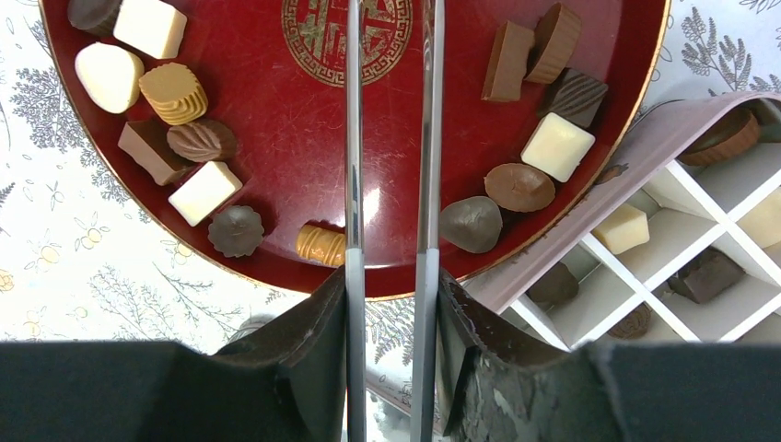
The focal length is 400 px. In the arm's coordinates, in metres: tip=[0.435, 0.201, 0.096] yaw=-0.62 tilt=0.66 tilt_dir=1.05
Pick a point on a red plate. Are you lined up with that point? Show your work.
Red plate: pixel (264, 57)
Spot straight below the gripper: (404, 225)
Offset right in the picture ≈ -0.076 m
Offset up in the picture ≈ 0.093 m
Picture right, in the arm's axes = (cos(yaw), sin(yaw)) = (cos(-0.62), sin(-0.62)) = (0.814, -0.581)
Picture up, in the arm's axes = (-sin(yaw), cos(yaw)) = (0.581, 0.814)
Move = offset right * picture right + offset up * picture up = -0.076 * (0.814, -0.581) + 0.093 * (0.581, 0.814) = (-0.008, 0.120) m
New position = tip + move = (0.435, 0.201) + (-0.008, 0.120) = (0.427, 0.321) m
Length of the move = sqrt((-0.008)^2 + 0.120^2) = 0.120 m
Lined up (within 0.02 m)? 0.120 >= 0.02, so no
